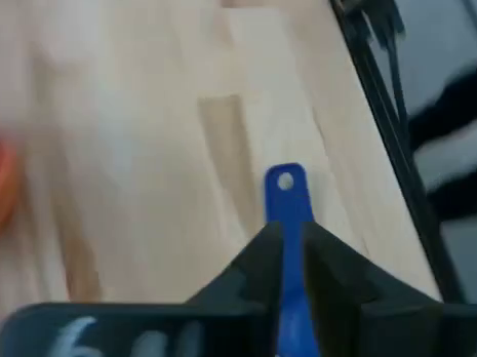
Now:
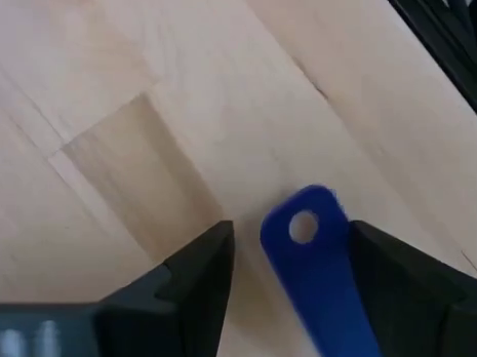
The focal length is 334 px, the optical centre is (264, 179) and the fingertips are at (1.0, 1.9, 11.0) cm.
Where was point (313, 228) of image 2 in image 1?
[290, 184]
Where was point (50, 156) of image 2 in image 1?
[191, 101]
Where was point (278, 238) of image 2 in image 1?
[272, 183]
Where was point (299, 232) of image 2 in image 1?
[282, 184]
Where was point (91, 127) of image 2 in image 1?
[212, 98]
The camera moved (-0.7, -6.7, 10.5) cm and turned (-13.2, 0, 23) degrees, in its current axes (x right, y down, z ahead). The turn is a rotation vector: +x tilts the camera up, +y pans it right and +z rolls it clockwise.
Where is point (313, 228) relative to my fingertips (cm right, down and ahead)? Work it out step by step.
In image 1: (290, 184)
Lens distortion: small
With the camera's turn undone = (290, 184) rotated by (13.2, 0, -23) degrees = (275, 97)
Parallax in y = 97 − 228 = -131 px
Pixels from centre = 97 − 179 = -82 px
Depth = (focal length × move down − pixels from centre × move ahead) / parallax = (334 × (-6.7) − (-82) × 10.5) / (-131) = (-2237.8 − (-861)) / (-131) = -1376.8 / (-131) = 10.5 cm
Right of the camera = (x − centre x) × depth / focal length = (313 − 264) × 10.5 / 334 = 1.5 cm
Down from the camera = (y − centre y) × depth / focal length = (228 − 179) × 10.5 / 334 = 1.5 cm
From the fingertips = (right, down, depth) − fingertips = (1.5, 1.5, 10.5) − (1.0, 1.9, 11.0) = (0.5, -0.4, -0.5) cm
Would the fingertips close on that exact spot? yes
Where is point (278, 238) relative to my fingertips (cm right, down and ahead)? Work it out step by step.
In image 1: (272, 183)
Lens distortion: small
With the camera's turn undone = (272, 183) rotated by (13.2, 0, -23) degrees = (258, 103)
Parallax in y = 103 − 238 = -135 px
Pixels from centre = 103 − 179 = -76 px
Depth = (focal length × move down − pixels from centre × move ahead) / parallax = (334 × (-6.7) − (-76) × 10.5) / (-135) = (-2237.8 − (-798)) / (-135) = -1439.8 / (-135) = 10.7 cm
Right of the camera = (x − centre x) × depth / focal length = (278 − 264) × 10.7 / 334 = 0.4 cm
Down from the camera = (y − centre y) × depth / focal length = (238 − 179) × 10.7 / 334 = 1.9 cm
From the fingertips = (right, down, depth) − fingertips = (0.4, 1.9, 10.7) − (1.0, 1.9, 11.0) = (-0.6, 0.0, -0.3) cm
Would the fingertips close on that exact spot? yes
